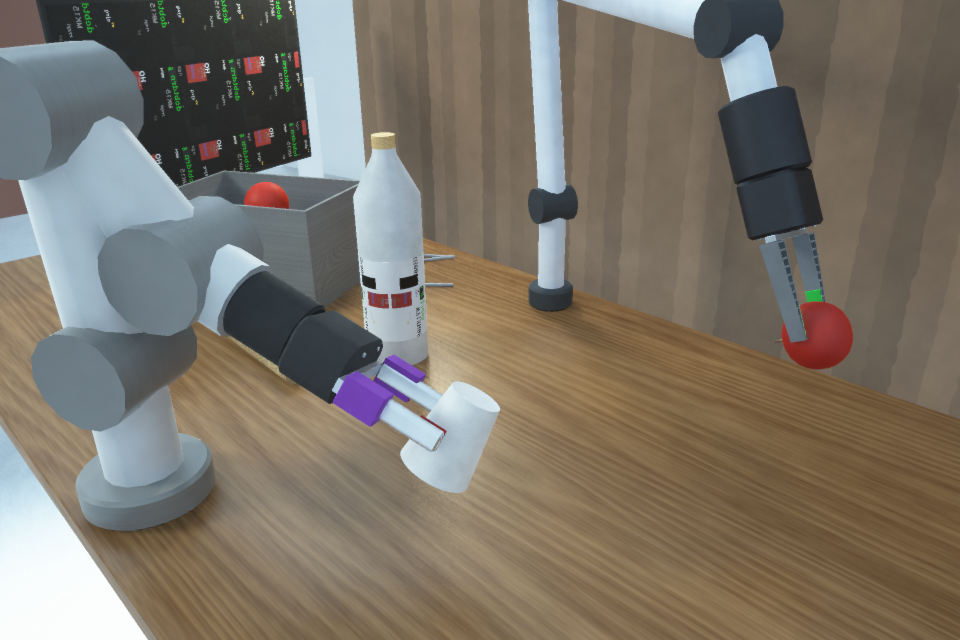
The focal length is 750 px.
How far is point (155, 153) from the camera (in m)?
1.431
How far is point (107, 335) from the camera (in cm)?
67.9
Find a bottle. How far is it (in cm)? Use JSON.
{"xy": [391, 253], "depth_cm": 97.7}
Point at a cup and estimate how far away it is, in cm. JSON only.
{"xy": [459, 440], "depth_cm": 63.2}
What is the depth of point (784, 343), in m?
0.709
